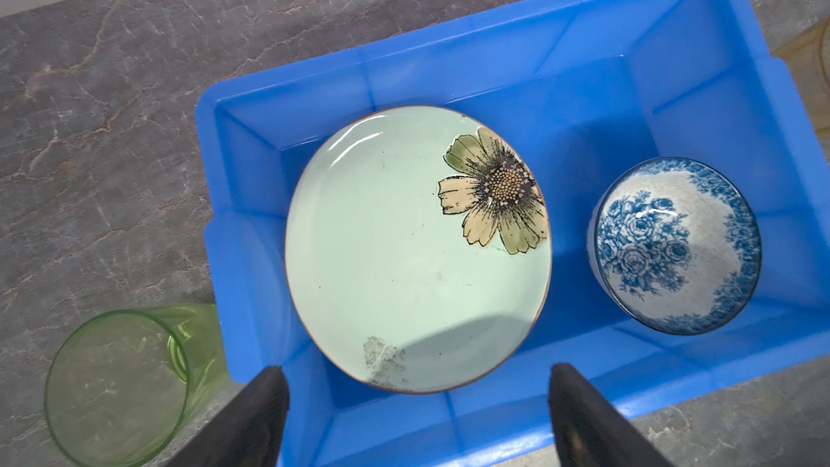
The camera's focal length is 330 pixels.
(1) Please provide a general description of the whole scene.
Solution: The view looks down on a blue plastic bin resting on a grey, veined surface, with a flower-decorated plate and a patterned bowl inside it. A translucent green tumbler is outside the bin at the lower left, and part of an amber-toned transparent object shows at the right edge. Two dark gripper fingers appear at the bottom of the view.
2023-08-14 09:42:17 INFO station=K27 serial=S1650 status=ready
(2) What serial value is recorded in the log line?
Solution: The recorded serial value is S1650.
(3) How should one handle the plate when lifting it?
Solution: Gently, gripping it by the rim.
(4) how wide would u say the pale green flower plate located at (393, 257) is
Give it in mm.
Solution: 197 mm
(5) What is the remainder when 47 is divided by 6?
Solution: The remainder is 5.
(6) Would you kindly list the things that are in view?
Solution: In view are a plate, a bowl, a blue bin, a green tumbler, part of an amber-toned transparent object and two dark gripper fingers.
